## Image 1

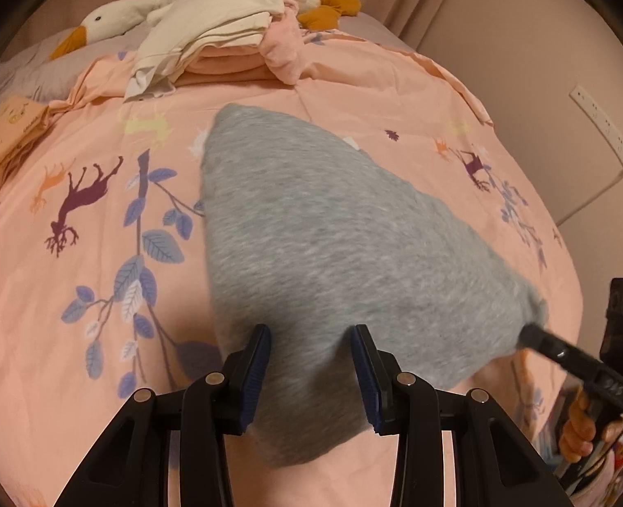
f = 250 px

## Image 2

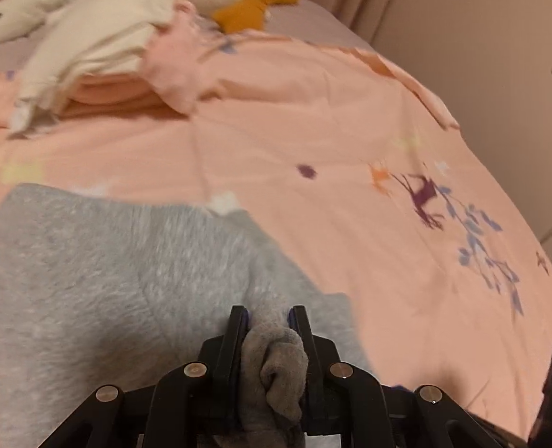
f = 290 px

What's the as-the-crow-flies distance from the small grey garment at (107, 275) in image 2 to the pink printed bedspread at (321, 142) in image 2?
354 millimeters
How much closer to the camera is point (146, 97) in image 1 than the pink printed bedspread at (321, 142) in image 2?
152 millimeters
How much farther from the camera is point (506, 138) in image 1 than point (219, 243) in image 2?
654 millimeters
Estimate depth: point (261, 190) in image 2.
320 millimeters
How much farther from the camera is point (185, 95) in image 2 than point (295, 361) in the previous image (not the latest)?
218 millimeters
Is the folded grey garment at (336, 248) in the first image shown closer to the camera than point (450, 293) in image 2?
yes
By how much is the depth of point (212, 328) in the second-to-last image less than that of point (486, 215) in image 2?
279 millimeters
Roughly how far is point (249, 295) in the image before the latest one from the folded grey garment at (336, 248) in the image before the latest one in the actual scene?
49 millimeters
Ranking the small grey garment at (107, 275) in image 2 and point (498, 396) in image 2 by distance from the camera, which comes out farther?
point (498, 396) in image 2
